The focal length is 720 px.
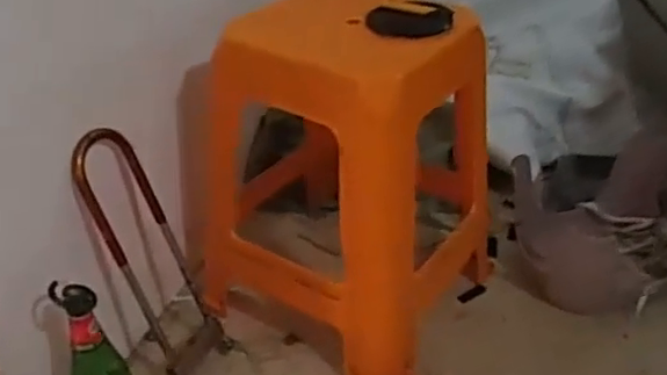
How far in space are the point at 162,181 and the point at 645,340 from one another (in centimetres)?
80.8

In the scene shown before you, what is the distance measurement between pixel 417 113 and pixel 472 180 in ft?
0.879

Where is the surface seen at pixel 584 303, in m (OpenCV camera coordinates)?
(0.431, 0.200, 1.226)

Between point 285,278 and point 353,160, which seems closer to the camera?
point 353,160

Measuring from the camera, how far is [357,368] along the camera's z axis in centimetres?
102.0

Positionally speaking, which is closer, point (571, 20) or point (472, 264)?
point (472, 264)

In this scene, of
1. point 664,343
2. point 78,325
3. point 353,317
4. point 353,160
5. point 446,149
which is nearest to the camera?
point 78,325

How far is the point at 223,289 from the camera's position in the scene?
1.158 m

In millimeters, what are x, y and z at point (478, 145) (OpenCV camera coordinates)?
(219, -63, 1076)

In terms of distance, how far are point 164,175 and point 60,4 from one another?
0.964ft

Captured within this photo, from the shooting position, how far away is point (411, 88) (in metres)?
0.852

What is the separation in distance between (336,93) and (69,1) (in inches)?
18.90

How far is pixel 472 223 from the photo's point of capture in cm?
112.2

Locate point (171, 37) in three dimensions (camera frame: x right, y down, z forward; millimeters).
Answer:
(-249, -230, 1106)

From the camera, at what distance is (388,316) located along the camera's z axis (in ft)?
3.242

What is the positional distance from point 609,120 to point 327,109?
0.860 meters

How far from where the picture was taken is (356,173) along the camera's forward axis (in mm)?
899

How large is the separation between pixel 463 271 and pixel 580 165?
1.300 feet

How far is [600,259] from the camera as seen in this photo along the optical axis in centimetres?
114.5

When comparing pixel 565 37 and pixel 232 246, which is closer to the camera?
pixel 232 246

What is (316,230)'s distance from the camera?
1303 mm

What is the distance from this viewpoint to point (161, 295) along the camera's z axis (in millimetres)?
1149

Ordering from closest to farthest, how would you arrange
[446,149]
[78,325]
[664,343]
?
1. [78,325]
2. [664,343]
3. [446,149]
